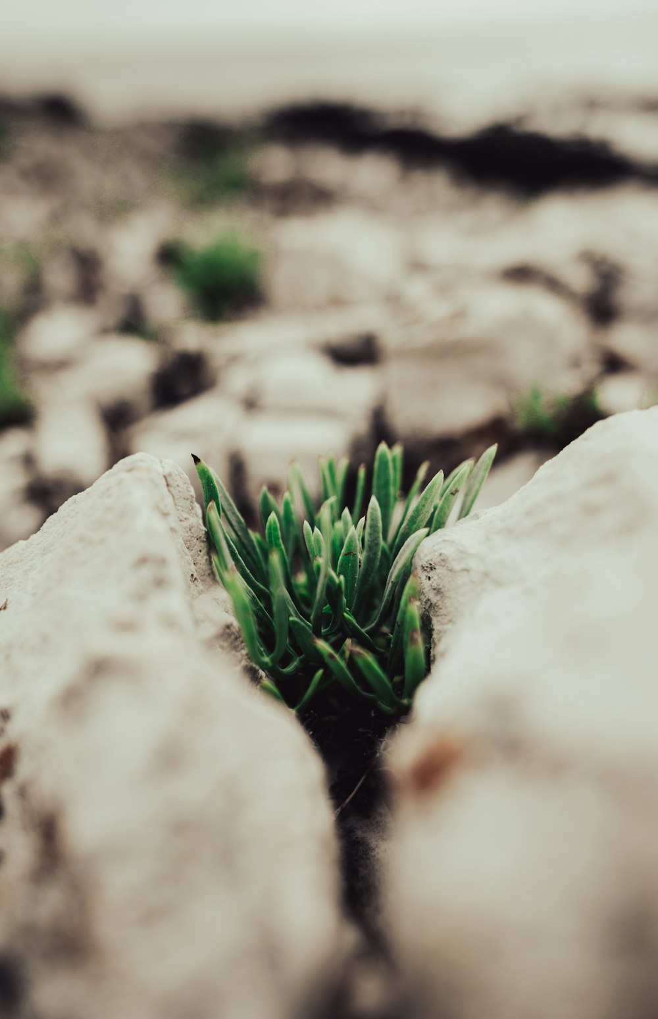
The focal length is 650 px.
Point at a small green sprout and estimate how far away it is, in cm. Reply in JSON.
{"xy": [336, 579], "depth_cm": 16.9}
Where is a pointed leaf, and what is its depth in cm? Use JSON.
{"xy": [370, 550], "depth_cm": 17.7}
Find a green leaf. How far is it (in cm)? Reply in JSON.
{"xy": [239, 531], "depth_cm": 18.4}
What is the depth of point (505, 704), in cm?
11.0
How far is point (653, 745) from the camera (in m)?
0.101
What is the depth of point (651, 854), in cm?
9.8
